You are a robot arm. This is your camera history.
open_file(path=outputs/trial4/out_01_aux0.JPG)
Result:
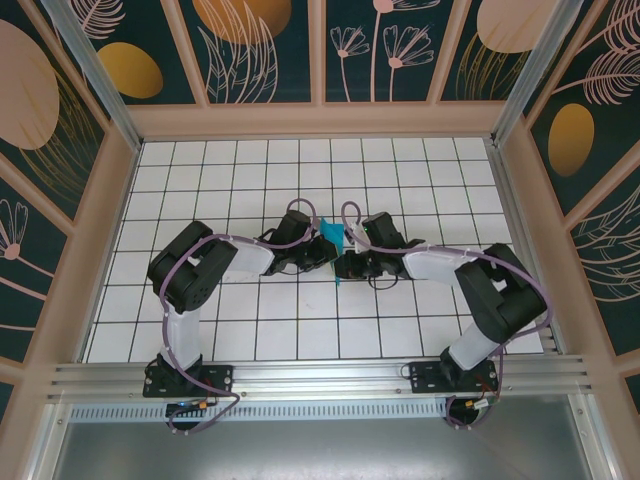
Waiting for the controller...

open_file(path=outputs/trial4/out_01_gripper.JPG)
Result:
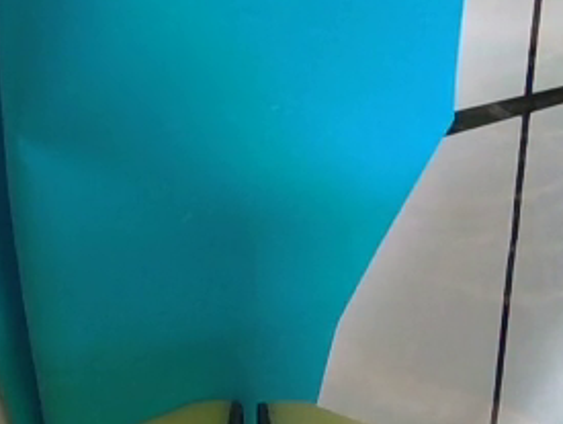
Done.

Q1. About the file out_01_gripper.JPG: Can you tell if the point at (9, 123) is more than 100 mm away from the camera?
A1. No.

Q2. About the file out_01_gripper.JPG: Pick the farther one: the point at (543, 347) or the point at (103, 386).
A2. The point at (543, 347).

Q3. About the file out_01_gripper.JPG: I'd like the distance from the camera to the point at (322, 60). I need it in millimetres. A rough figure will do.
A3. 97 mm.

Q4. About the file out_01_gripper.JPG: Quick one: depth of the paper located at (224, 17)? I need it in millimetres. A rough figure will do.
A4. 82 mm.

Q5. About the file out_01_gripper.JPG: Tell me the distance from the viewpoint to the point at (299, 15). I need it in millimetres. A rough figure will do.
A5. 92 mm.

